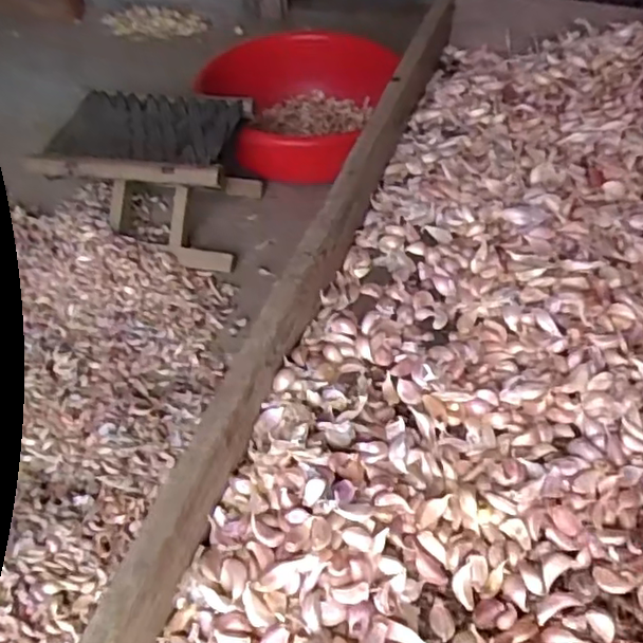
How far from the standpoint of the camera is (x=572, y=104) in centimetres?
64.7

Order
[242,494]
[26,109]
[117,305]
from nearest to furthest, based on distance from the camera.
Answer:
[242,494], [117,305], [26,109]

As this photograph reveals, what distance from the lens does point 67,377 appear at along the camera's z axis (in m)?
0.88

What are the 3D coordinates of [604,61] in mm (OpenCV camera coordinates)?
(286, -262, 680)

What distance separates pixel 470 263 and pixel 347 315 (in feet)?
0.40

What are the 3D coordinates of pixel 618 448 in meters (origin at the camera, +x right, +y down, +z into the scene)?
(0.193, 0.083, 0.439)

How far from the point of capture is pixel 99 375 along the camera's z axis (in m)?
0.88

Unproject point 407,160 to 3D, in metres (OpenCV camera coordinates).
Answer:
(0.084, -0.156, 0.653)

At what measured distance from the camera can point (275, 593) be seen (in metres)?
0.36

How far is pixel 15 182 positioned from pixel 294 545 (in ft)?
3.34

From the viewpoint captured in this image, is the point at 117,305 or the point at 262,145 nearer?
the point at 117,305

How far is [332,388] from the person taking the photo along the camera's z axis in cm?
46.2

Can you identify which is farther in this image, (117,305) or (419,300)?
(117,305)

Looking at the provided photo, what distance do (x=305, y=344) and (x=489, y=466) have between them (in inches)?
6.07

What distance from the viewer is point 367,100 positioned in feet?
4.30

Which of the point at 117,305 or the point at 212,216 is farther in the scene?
the point at 212,216

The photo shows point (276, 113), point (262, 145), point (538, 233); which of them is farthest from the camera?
point (276, 113)

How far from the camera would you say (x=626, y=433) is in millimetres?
440

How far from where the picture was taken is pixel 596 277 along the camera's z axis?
1.696 feet

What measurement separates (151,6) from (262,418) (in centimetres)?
155.7

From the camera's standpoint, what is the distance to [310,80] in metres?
1.36

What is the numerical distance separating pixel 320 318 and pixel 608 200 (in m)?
0.28

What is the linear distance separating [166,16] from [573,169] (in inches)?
55.06
